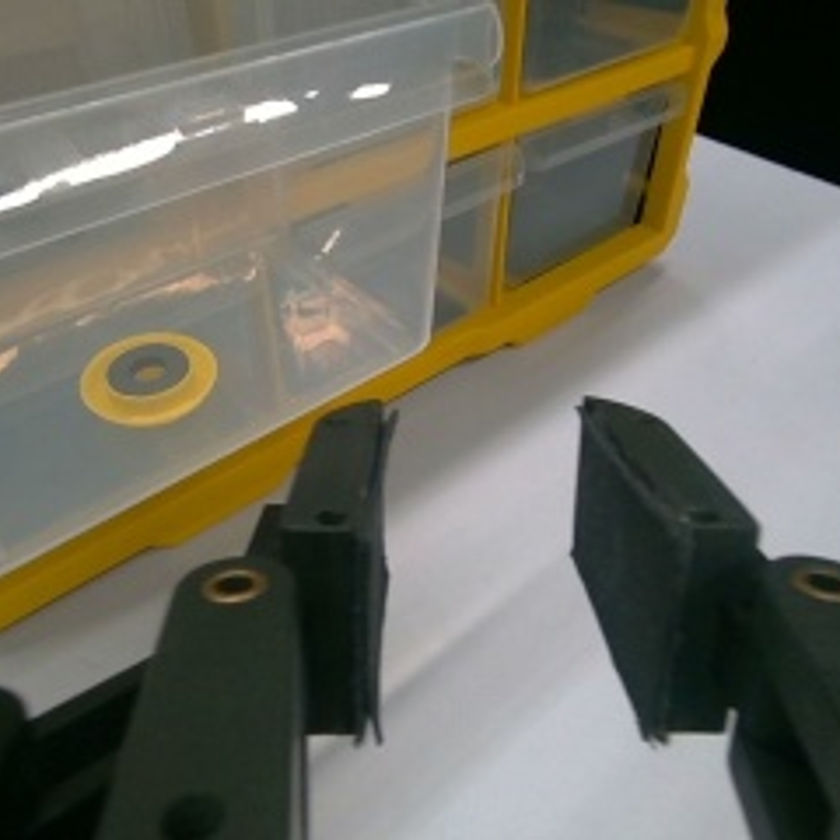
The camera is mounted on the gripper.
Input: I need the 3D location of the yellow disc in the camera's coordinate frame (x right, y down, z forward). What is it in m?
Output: [-0.047, -0.007, 0.140]
